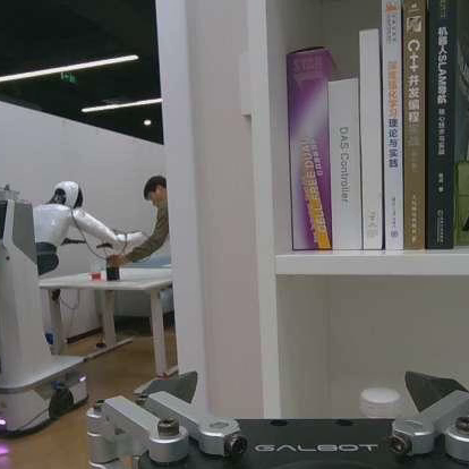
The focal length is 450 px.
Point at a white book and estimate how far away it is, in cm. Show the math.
Location: (343, 121)
Opposite edges: (331, 164), (359, 163)
Apparent size = sqrt((359 - 331)^2 + (164 - 163)^2) = 28 px
Physical size: about 2.9 cm
Depth = focal length * physical size / apparent size = 450 * 2.9 / 28 = 46.6 cm
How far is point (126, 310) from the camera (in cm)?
475.6
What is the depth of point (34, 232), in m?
2.477
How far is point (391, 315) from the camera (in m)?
0.636
